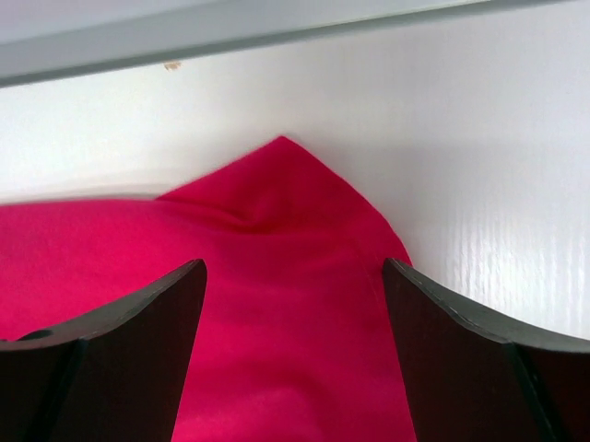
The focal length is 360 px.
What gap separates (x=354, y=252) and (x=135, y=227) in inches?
4.66

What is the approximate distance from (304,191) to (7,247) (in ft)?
0.617

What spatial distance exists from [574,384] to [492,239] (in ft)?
0.395

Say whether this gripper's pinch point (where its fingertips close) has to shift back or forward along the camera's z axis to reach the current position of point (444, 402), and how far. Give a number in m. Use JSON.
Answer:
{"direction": "back", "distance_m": 0.059}

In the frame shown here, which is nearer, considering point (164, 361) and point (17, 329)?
point (164, 361)

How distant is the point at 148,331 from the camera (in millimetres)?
95

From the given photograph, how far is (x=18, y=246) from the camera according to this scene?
0.215m

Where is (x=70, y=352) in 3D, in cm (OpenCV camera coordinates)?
(-4.0, 2.2, 6.3)

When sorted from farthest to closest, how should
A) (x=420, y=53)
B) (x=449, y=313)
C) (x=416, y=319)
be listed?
(x=420, y=53)
(x=416, y=319)
(x=449, y=313)

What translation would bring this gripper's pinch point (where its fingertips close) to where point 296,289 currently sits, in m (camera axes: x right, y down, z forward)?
(0.001, 0.014, 0.029)

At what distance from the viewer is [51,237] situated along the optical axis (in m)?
0.209

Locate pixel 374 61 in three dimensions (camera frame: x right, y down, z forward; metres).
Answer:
(0.036, -0.075, 0.163)

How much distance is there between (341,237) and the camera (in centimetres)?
17.2

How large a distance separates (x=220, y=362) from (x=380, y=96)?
0.157 metres

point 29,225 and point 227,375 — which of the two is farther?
point 29,225

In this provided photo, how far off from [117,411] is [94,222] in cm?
14.9

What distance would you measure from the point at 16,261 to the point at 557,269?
0.291 m

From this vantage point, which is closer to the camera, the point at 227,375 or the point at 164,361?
the point at 164,361

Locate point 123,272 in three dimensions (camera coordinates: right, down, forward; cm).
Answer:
(-9.7, 2.6, 20.1)

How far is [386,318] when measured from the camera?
0.170 meters

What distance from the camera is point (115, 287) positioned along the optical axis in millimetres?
204

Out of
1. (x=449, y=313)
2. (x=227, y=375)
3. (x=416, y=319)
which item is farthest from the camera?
(x=227, y=375)

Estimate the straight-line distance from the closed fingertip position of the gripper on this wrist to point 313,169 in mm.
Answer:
51

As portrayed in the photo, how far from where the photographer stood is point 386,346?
170 millimetres

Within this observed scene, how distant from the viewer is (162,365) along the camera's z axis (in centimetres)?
10.5

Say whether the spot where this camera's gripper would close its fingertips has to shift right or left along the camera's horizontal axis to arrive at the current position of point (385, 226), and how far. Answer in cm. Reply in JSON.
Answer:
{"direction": "right", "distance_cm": 4.3}

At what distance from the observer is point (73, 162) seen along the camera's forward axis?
0.209 meters
